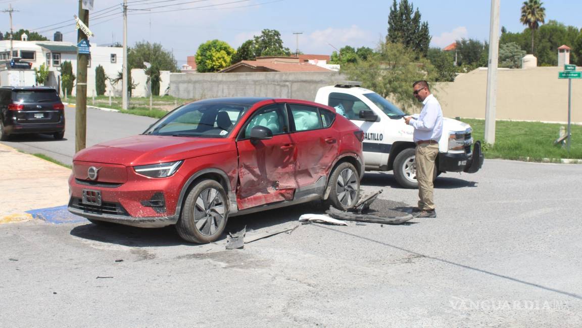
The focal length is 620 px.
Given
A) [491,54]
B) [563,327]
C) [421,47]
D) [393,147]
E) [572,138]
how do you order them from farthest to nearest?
1. [421,47]
2. [572,138]
3. [491,54]
4. [393,147]
5. [563,327]

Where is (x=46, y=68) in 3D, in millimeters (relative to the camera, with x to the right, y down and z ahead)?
(-28771, -11194, 72562)

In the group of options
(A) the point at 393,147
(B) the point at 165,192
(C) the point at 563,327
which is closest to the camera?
(C) the point at 563,327

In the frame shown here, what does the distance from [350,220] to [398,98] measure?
61.1ft

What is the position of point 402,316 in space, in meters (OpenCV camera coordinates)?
(0.91, 1.25, 5.05)

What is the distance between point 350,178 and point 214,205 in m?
2.83

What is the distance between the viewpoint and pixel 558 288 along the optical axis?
229 inches

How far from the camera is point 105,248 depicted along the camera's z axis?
723 centimetres

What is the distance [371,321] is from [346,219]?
393 centimetres

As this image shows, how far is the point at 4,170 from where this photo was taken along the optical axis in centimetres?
1295

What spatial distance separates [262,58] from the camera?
67.8 m

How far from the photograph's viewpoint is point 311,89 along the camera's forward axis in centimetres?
3928

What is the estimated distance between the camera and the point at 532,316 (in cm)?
511

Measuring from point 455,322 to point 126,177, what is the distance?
12.9ft

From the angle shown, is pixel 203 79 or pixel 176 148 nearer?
pixel 176 148

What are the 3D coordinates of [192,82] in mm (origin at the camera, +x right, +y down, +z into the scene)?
(-8500, -6978, 53125)

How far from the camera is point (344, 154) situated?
9359 mm

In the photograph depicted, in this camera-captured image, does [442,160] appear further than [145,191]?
Yes

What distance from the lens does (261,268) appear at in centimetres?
646

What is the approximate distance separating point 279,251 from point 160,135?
2.34 meters

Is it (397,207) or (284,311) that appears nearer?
(284,311)

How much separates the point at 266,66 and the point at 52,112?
35.8 metres

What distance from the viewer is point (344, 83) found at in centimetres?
1338
